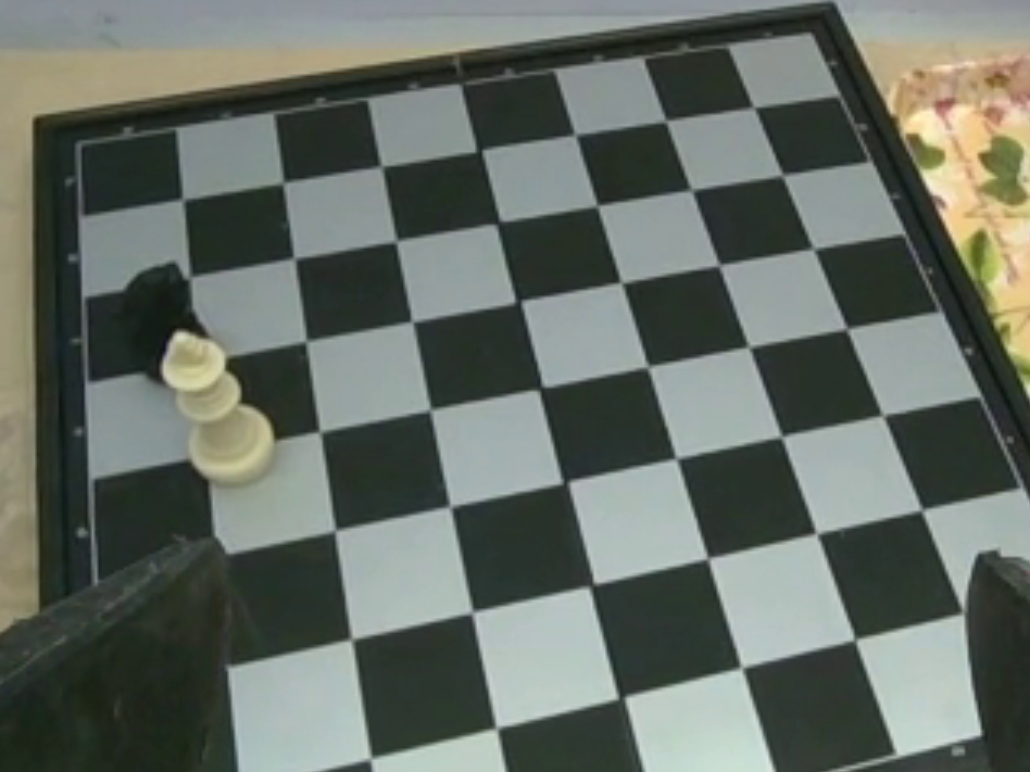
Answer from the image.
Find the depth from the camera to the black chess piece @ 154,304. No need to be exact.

approximately 15 inches

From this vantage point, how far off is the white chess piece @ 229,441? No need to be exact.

approximately 15 inches

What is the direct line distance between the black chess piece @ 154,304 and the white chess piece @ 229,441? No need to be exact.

approximately 2 inches

